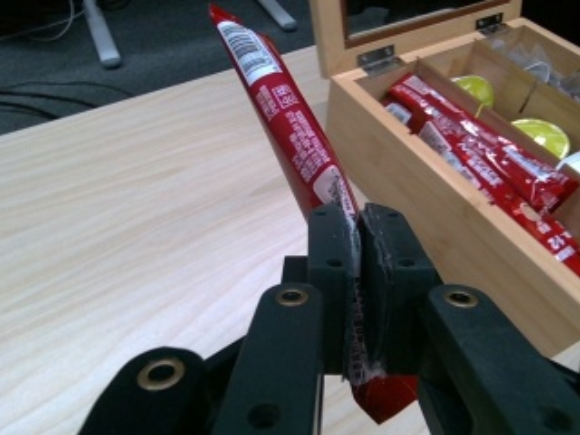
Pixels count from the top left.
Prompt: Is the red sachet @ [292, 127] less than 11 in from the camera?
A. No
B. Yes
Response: B.

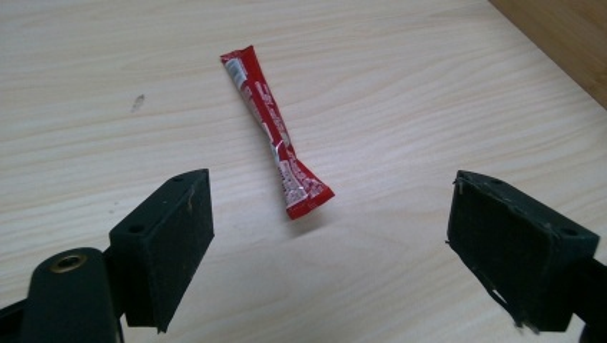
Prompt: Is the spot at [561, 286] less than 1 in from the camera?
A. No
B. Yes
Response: A.

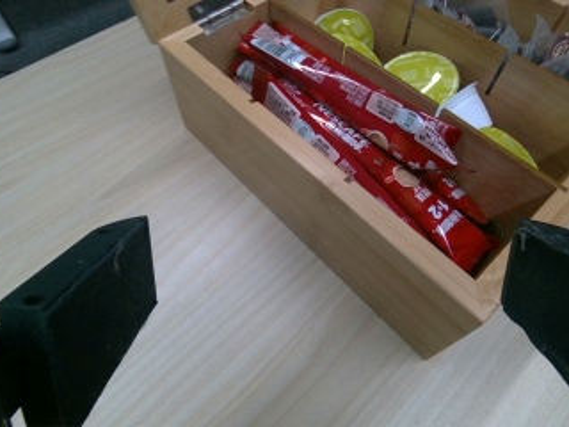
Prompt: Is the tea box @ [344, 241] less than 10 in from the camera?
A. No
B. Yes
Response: B.

